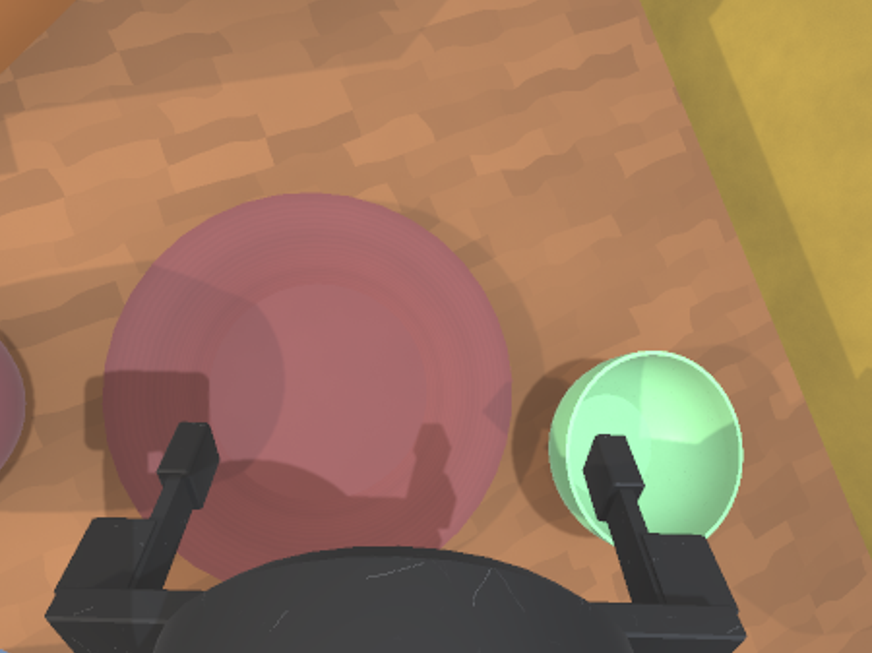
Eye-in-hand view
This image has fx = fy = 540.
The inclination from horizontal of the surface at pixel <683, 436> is 55 deg.
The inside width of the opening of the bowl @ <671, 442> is 8.1 centimeters.
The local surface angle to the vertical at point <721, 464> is 6 deg.
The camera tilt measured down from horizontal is 72 deg.
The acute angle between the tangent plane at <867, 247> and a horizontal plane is 90 deg.
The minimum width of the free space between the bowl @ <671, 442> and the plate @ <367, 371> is 1.7 centimeters.
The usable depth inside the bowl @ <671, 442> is 3.5 centimeters.
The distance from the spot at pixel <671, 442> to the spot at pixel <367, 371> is 15.0 centimeters.
